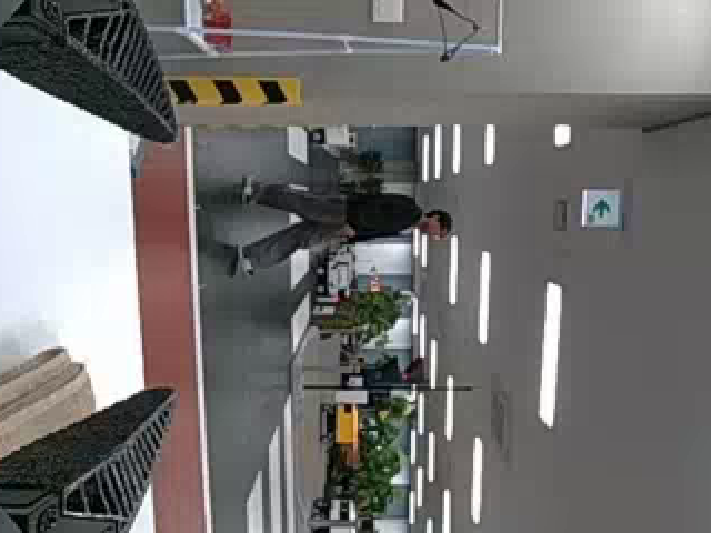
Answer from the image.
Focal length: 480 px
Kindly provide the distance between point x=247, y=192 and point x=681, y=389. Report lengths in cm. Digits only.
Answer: 364.7
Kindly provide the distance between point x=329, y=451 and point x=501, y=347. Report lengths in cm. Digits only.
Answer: 579.7
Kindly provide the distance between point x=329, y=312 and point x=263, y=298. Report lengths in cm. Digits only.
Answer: 435.8
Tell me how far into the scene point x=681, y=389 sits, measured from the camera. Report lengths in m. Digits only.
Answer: 2.439
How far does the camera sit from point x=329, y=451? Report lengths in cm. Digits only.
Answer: 1026.7
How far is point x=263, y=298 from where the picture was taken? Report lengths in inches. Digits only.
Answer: 201.6
